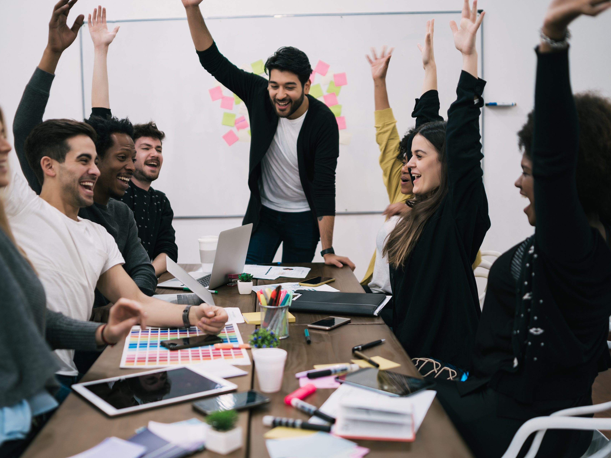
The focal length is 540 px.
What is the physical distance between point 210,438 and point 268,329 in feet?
1.98

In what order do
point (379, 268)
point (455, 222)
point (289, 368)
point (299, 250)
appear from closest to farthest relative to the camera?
1. point (289, 368)
2. point (455, 222)
3. point (379, 268)
4. point (299, 250)

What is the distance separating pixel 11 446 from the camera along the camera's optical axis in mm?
1024

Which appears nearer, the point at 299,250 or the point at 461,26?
the point at 461,26

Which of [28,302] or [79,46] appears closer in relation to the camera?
[28,302]

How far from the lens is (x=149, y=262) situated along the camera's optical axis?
215cm

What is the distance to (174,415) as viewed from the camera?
3.49 ft

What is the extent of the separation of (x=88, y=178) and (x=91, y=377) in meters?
0.82

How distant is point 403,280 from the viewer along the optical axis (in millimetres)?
1980

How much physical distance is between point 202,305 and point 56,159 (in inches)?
29.9

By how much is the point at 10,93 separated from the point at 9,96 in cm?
3

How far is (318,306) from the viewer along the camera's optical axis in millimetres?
1839

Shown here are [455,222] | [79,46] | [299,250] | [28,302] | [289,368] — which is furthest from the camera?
[79,46]

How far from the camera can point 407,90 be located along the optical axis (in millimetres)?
3975

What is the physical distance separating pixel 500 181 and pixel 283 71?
2005 millimetres

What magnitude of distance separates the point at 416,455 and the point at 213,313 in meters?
0.75

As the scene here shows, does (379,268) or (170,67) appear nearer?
(379,268)

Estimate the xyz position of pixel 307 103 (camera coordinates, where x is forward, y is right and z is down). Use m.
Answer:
(3.12, 0.01, -0.72)

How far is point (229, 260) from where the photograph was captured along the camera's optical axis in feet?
7.28

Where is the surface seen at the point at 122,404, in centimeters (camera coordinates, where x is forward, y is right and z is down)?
(110, -38, 36)

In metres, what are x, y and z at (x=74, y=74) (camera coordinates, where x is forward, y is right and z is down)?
(3.86, -1.69, -1.13)

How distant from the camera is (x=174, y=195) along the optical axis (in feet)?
13.1

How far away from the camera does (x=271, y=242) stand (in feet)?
10.4
